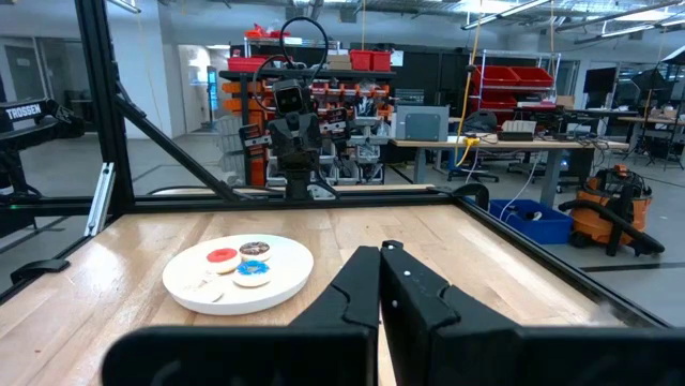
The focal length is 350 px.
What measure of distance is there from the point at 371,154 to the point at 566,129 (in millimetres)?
2073

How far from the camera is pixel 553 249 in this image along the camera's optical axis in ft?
7.845

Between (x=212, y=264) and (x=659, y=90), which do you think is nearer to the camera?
(x=212, y=264)

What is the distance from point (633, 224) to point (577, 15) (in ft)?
13.248

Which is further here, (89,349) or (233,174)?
(233,174)

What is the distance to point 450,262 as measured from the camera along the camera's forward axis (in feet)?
1.784

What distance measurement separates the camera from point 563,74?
16.553ft

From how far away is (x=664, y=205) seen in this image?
3315 mm

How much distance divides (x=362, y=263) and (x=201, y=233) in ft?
1.990

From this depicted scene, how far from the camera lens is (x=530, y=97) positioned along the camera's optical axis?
366.7cm

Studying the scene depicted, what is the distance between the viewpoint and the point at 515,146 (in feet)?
7.802

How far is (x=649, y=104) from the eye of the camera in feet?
13.327

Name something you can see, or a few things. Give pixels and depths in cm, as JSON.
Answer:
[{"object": "tiny donuts", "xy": [253, 275], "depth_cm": 45.5}]

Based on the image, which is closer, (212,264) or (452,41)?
(212,264)

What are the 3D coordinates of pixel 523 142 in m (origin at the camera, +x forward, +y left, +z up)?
(2.492, -1.306, 0.378)

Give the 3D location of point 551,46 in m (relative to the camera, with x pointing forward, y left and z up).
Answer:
(4.856, -2.951, 2.089)

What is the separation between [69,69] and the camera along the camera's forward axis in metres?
4.505

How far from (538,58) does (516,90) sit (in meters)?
1.791
